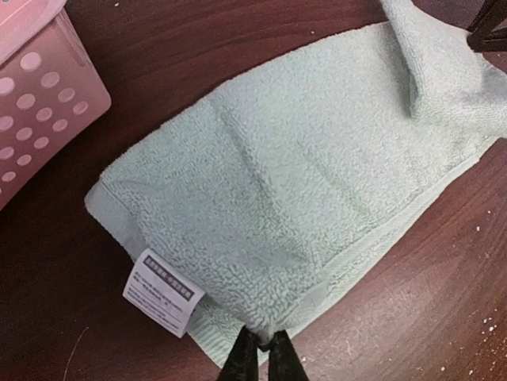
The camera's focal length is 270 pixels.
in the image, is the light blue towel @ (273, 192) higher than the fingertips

Yes.

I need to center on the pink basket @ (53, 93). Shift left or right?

Left.

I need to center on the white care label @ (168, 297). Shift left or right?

Left.

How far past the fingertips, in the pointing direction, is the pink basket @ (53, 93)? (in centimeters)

3.7 centimeters.

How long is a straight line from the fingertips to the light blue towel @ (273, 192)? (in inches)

2.8 inches.

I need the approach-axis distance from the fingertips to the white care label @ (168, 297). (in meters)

0.011 meters.

